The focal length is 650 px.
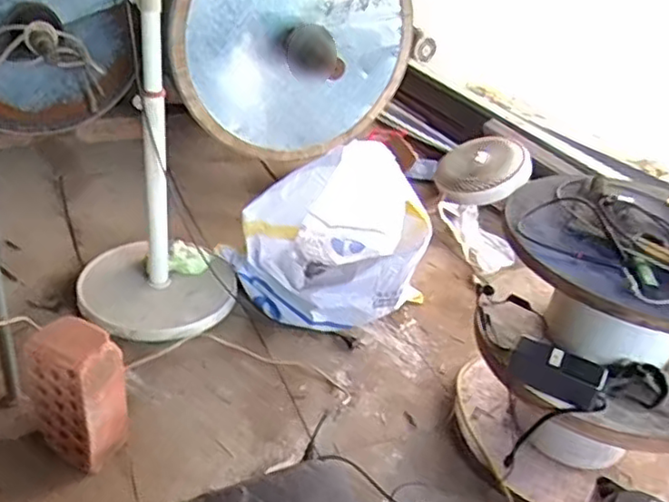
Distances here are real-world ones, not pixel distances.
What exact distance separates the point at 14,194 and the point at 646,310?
1447mm

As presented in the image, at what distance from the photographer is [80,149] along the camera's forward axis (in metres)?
1.900

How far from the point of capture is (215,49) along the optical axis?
5.203ft

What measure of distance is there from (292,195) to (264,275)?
0.185 meters

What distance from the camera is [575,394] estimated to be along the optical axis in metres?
0.917

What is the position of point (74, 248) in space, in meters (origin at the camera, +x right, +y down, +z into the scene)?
(-0.613, -0.007, 1.535)

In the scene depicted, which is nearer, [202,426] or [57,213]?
[202,426]

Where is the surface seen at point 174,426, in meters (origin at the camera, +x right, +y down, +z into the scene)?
(-0.271, 0.297, 1.105)

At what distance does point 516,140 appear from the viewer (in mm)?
1887

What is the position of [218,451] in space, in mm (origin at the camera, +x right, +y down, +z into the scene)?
(-192, 331, 1077)

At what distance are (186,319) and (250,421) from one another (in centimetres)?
28.3

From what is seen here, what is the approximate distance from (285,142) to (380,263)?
656 mm

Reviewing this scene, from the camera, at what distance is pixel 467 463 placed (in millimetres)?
1088

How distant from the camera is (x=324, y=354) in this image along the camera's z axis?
1.287m

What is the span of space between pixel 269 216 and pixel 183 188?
370 millimetres

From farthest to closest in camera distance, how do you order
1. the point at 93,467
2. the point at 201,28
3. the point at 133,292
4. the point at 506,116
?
the point at 506,116 → the point at 201,28 → the point at 133,292 → the point at 93,467

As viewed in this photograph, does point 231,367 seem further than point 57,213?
No

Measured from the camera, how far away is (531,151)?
1849 millimetres

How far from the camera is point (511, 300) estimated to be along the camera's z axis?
1080 millimetres

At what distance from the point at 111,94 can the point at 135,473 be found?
1131 mm

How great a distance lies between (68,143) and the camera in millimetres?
1905

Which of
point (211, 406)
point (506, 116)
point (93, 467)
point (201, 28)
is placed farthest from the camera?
point (506, 116)

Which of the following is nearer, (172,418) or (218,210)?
(172,418)
